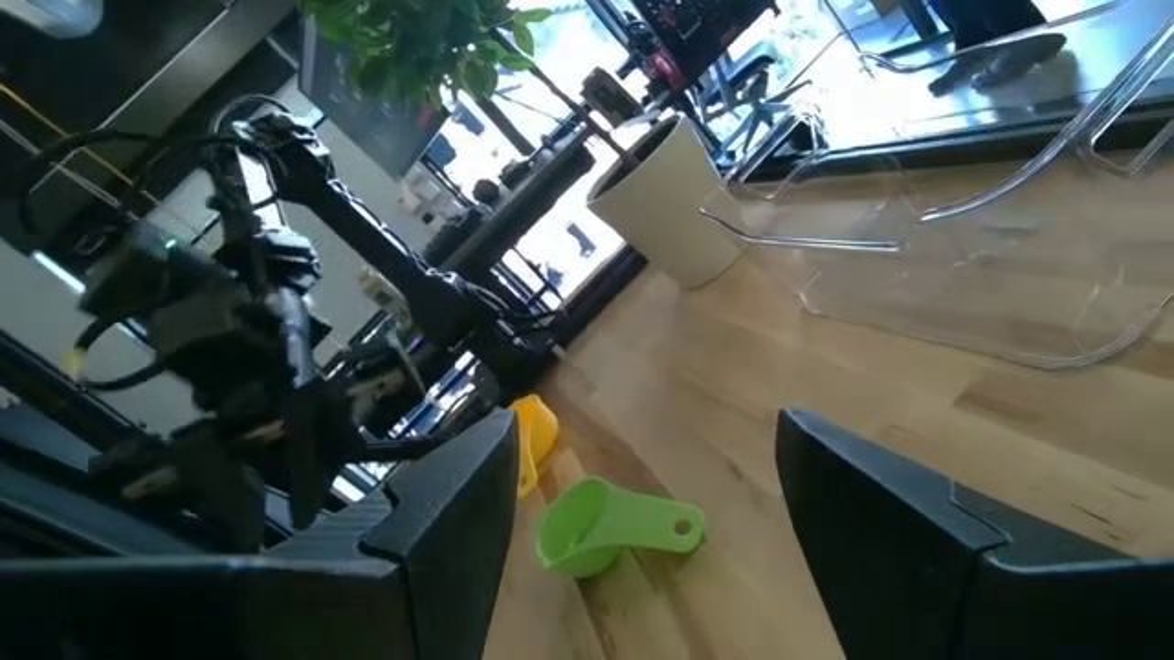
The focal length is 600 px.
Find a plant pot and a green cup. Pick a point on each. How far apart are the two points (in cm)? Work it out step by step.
Plant pot: pixel (646, 200), depth ≈ 55.1 cm
Green cup: pixel (606, 519), depth ≈ 37.3 cm
Offset in the image plane ≈ 24.3 cm
Depth offset = 55.1 - 37.3 = 17.8 cm
Straight-line distance = sqrt(offset in the image plane^2 + depth offset^2) = sqrt(24.3^2 + 17.8^2) = 30.1 cm
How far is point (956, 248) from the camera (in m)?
0.373
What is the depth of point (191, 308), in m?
0.341
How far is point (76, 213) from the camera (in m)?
3.086
